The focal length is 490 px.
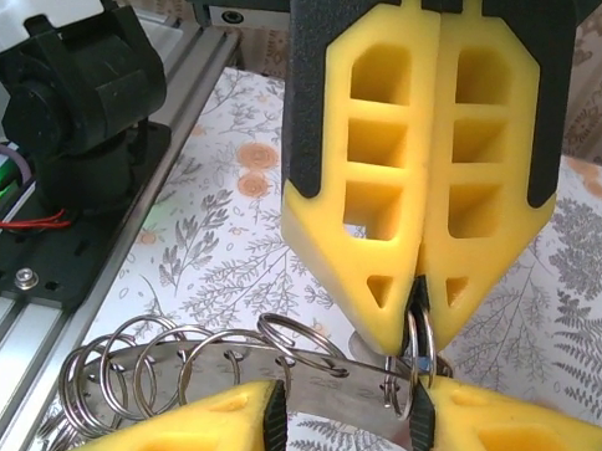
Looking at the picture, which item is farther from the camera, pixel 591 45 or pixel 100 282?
pixel 591 45

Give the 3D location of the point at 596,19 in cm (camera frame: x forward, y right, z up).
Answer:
(53.3, 34.7, 24.3)

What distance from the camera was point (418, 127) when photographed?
8.5cm

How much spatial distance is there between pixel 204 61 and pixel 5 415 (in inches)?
16.00

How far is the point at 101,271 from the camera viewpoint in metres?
0.36

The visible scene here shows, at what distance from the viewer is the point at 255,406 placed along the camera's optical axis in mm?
79

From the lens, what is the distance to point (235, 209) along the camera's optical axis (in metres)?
0.42

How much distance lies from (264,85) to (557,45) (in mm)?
492

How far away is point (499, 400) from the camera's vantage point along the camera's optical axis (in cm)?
7.5

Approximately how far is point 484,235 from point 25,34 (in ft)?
0.89

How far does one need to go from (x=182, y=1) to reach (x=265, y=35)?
0.11 m

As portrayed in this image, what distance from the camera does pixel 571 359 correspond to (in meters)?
0.38

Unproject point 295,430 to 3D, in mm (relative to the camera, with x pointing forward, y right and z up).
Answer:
(305, -3, -128)

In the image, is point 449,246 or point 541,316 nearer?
point 449,246

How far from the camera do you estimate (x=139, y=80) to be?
0.31 m

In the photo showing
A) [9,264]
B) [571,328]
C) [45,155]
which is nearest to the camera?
[45,155]

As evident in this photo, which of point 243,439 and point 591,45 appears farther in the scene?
point 591,45

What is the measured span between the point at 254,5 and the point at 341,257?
2.79 inches

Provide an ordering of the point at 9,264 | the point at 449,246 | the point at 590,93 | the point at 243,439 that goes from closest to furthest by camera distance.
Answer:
1. the point at 243,439
2. the point at 449,246
3. the point at 9,264
4. the point at 590,93

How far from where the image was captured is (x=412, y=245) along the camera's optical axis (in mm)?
88

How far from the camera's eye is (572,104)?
616 millimetres

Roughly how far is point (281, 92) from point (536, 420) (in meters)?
0.51

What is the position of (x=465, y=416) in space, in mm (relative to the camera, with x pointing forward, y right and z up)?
(71, 25, -29)
